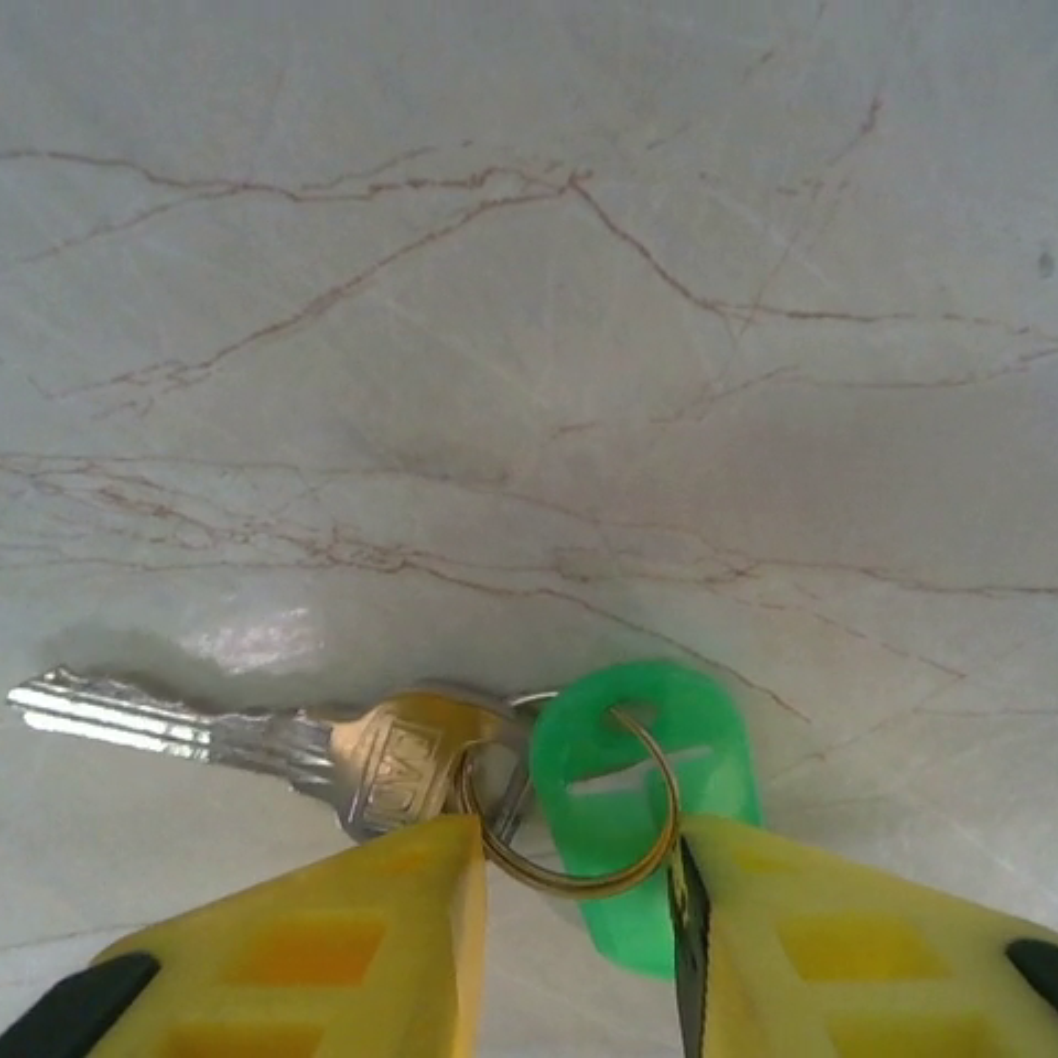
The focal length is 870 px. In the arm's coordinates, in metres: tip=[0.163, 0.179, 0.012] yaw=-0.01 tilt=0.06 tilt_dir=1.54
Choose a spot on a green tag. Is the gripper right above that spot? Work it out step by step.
Green tag: at (644, 794)
Spot straight below the gripper: (576, 858)
Offset right in the picture: about 0.007 m
Offset up in the picture: about 0.010 m
Picture right, in the arm's axes = (cos(yaw), sin(yaw)) = (cos(-0.01), sin(-0.01)) = (1.000, -0.010)
Picture up, in the arm's axes = (-sin(yaw), cos(yaw)) = (0.010, 1.000)
Move = offset right * picture right + offset up * picture up = 0.007 * (1.000, -0.010) + 0.010 * (0.010, 1.000) = (0.007, 0.010) m
Goal = tip + move = (0.163, 0.179) + (0.007, 0.010) = (0.170, 0.189) m
Length of the move = sqrt(0.007^2 + 0.010^2) = 0.012 m
Lined up (within 0.02 m)? 0.012 < 0.02, so yes
